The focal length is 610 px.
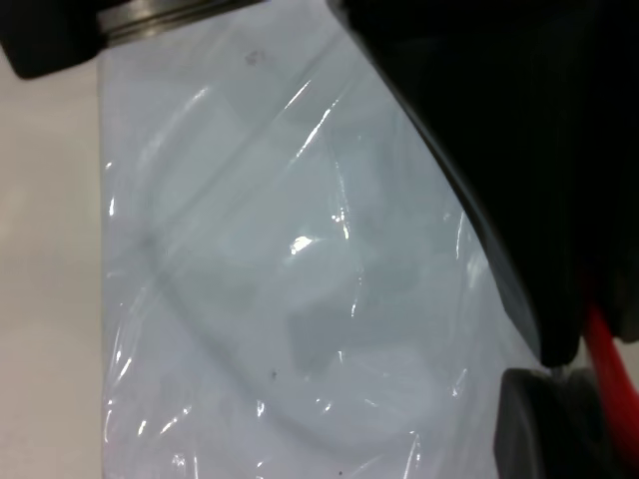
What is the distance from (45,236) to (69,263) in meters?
0.022

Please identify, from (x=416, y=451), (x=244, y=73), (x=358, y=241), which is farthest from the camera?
(x=244, y=73)

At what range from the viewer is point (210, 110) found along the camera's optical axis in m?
0.315

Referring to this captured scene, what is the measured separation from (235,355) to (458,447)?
0.095m

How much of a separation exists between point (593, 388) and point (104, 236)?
0.231m

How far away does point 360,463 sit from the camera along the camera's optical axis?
0.228m

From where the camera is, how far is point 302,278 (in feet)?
0.871

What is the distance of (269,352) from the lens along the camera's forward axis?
0.830ft

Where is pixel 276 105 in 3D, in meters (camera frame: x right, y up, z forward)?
(-0.019, 0.071, 0.310)

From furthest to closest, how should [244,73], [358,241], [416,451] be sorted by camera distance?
[244,73]
[358,241]
[416,451]

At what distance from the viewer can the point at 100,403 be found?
9.90 inches

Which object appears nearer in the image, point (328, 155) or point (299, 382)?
point (299, 382)

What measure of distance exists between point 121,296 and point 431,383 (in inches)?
5.50

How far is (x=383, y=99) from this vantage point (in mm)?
300

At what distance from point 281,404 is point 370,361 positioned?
40 mm

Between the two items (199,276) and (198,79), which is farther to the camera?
(198,79)

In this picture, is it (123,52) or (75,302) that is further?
(123,52)

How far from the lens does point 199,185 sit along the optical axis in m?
0.294

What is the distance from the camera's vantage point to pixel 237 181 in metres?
0.293

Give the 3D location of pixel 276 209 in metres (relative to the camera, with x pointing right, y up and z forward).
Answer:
(-0.018, 0.017, 0.283)

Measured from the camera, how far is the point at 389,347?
0.246 meters

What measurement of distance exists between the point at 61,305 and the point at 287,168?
0.120m

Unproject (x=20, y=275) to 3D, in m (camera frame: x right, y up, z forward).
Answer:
(-0.136, -0.015, 0.285)
